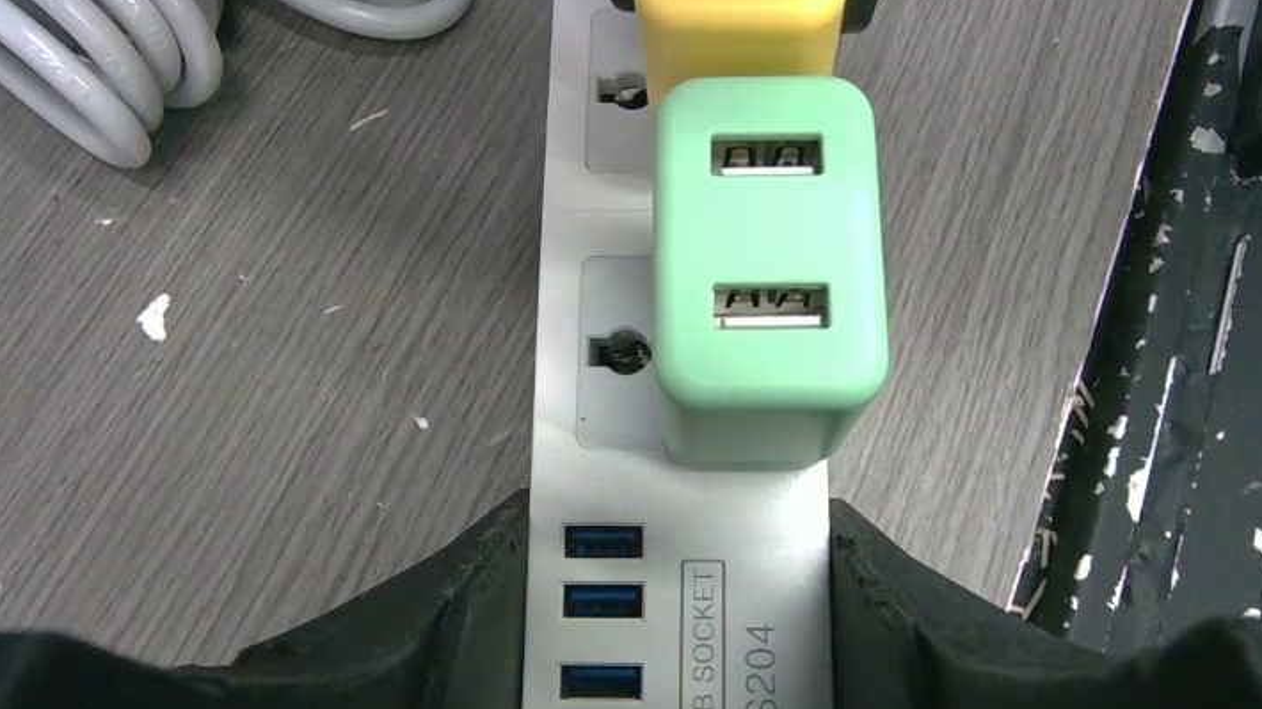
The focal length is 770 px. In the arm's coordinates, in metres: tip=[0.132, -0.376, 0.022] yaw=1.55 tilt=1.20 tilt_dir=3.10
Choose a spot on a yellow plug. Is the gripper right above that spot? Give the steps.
Yellow plug: pixel (718, 34)
Spot straight below the gripper: (676, 514)
Gap right in the picture ≈ 0.002 m
Gap up in the picture ≈ 0.043 m
Picture right, in the arm's axes = (cos(yaw), sin(yaw)) = (cos(1.55), sin(1.55)) = (0.021, 1.000)
Picture up, in the arm's axes = (-sin(yaw), cos(yaw)) = (-1.000, 0.021)
Move = gap right × picture right + gap up × picture up = 0.002 × (0.021, 1.000) + 0.043 × (-1.000, 0.021) = (-0.043, 0.003) m
Goal = tip + move = (0.132, -0.376) + (-0.043, 0.003) = (0.089, -0.373) m
Length of the move = √((-0.043)² + 0.003²) = 0.043 m
Lined up (within 0.02 m)? 0.043 ≥ 0.02, so no
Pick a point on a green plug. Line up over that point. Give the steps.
Green plug: pixel (770, 345)
Spot straight below the gripper: (676, 514)
Gap right in the picture ≈ 0.007 m
Gap up in the picture ≈ 0.002 m
Picture right, in the arm's axes = (cos(yaw), sin(yaw)) = (cos(1.55), sin(1.55)) = (0.021, 1.000)
Picture up, in the arm's axes = (-sin(yaw), cos(yaw)) = (-1.000, 0.021)
Move = gap right × picture right + gap up × picture up = 0.007 × (0.021, 1.000) + 0.002 × (-1.000, 0.021) = (-0.002, 0.007) m
Goal = tip + move = (0.132, -0.376) + (-0.002, 0.007) = (0.130, -0.369) m
Length of the move = √((-0.002)² + 0.007²) = 0.007 m
Lined up to begin with (within 0.02 m)? 0.007 < 0.02, so yes
